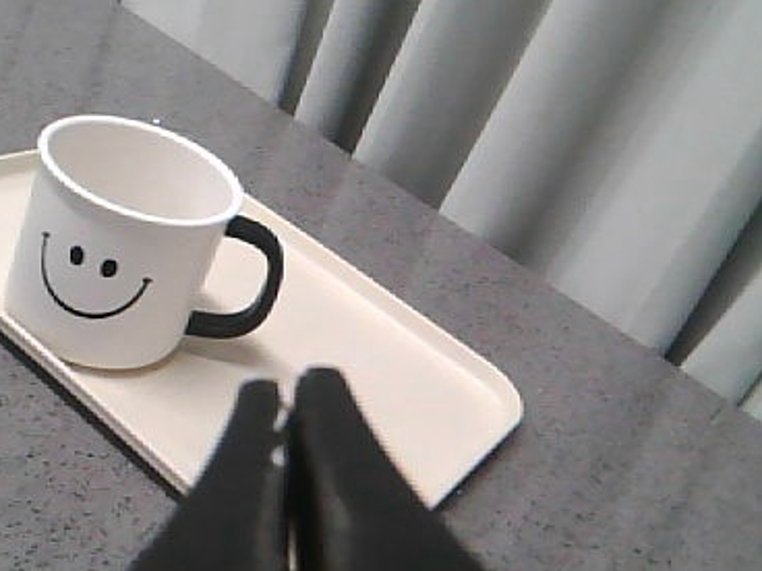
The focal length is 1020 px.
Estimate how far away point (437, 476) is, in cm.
48.1
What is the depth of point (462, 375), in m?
0.565
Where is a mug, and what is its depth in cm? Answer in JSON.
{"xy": [127, 247], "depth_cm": 42.3}
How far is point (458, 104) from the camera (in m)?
0.781
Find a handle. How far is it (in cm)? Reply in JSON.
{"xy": [210, 325], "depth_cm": 48.7}
